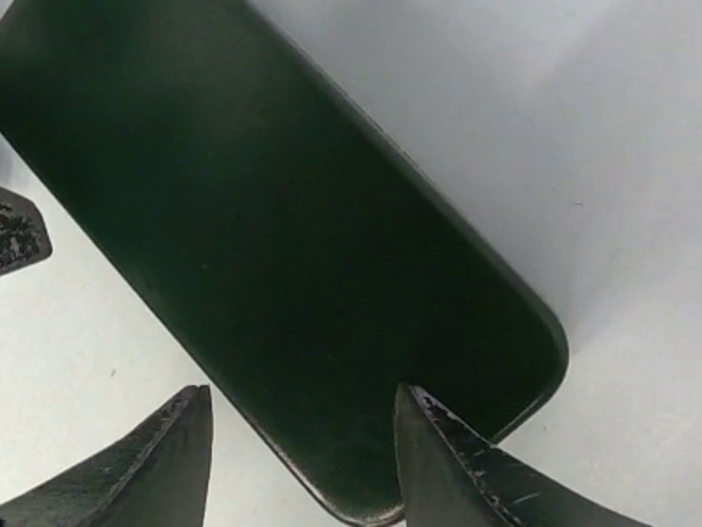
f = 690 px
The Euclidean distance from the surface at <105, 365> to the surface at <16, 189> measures 6.3 centimetres.
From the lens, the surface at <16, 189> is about 21.3 centimetres away.
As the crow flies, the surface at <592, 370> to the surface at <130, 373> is 13.0 centimetres.
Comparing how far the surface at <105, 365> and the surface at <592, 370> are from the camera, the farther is the surface at <105, 365>.
